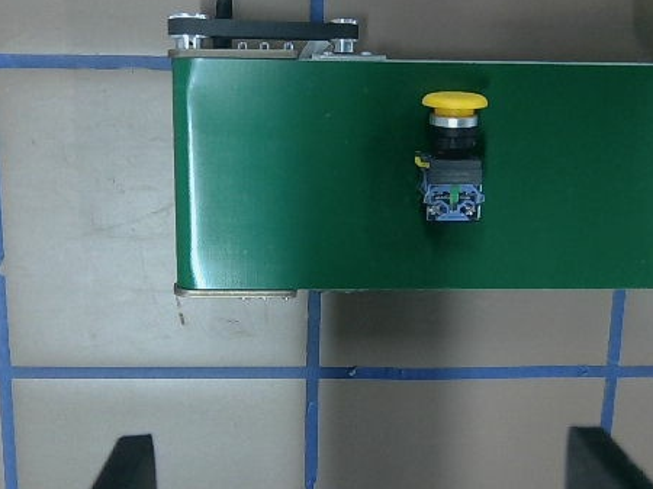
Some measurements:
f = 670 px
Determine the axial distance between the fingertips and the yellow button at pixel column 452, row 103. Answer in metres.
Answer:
About 0.271 metres
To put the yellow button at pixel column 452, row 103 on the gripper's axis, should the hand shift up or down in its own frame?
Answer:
Up
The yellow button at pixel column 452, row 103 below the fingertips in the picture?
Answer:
No
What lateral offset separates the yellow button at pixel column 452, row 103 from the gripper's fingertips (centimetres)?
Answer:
Right: 7.8 centimetres
